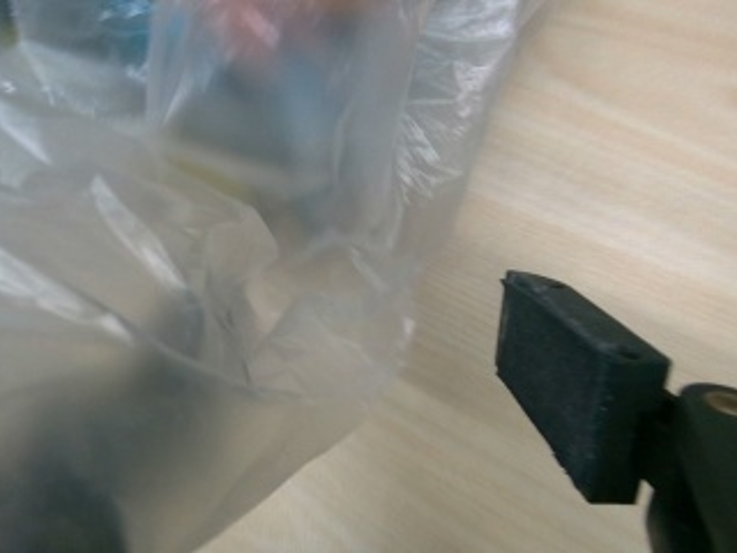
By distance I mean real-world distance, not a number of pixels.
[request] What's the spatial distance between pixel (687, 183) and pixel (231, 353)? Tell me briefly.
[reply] That's roughly 6.7 in.
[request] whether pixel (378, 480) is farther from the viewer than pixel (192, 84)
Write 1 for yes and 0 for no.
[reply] 0
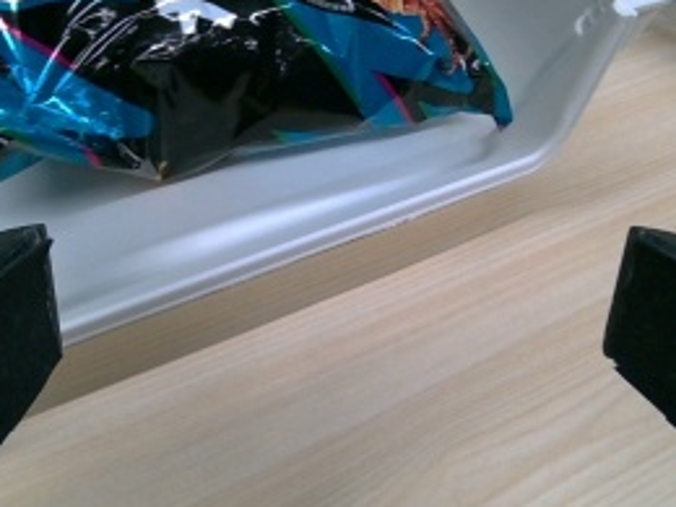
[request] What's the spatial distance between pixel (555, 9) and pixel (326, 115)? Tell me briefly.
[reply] That's roughly 4.2 in.
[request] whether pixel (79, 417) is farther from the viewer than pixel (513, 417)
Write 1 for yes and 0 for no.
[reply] 0
